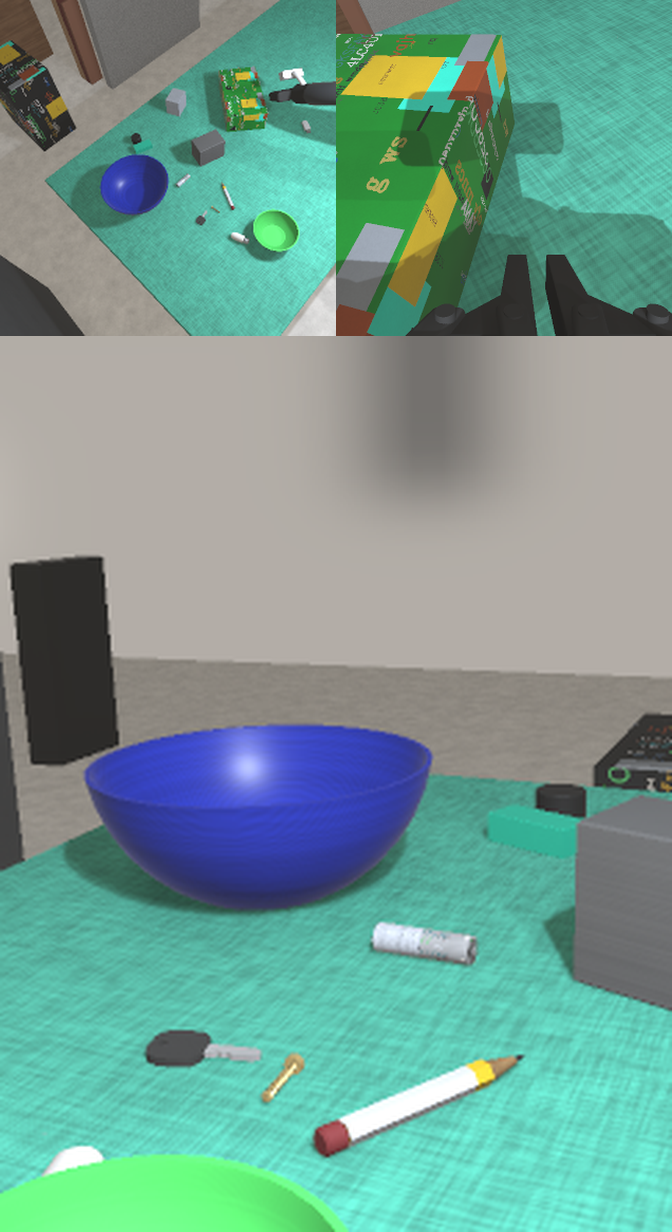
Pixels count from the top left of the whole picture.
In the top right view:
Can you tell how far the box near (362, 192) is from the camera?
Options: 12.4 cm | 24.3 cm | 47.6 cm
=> 12.4 cm
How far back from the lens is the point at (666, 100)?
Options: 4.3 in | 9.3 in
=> 9.3 in
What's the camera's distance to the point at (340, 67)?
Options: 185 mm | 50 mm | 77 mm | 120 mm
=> 185 mm
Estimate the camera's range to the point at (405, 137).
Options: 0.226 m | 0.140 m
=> 0.140 m
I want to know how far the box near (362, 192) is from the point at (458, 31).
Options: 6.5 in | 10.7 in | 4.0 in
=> 10.7 in
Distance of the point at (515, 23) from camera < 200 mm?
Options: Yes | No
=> No
